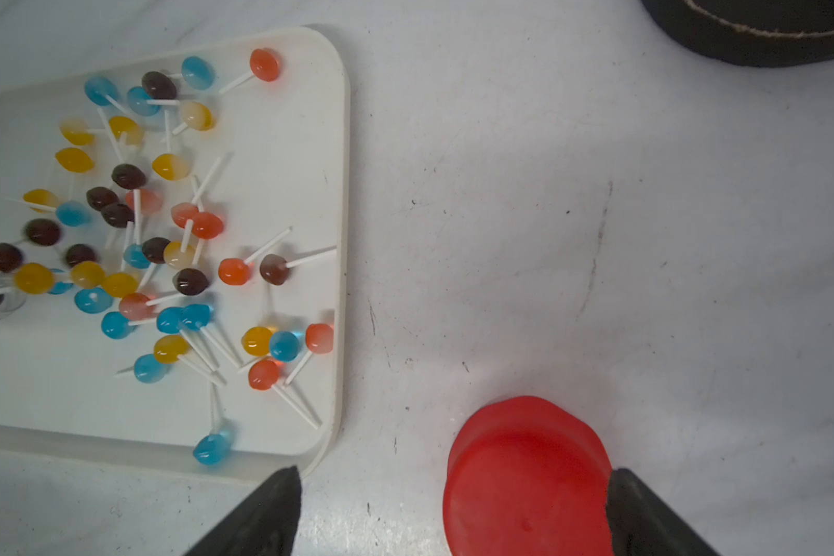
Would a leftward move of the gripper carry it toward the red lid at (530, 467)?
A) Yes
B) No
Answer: B) No
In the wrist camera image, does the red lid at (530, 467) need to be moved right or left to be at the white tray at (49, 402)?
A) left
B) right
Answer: A) left
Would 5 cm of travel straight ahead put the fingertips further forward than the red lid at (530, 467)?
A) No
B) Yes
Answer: B) Yes
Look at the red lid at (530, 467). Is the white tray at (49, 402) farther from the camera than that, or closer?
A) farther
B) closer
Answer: A) farther
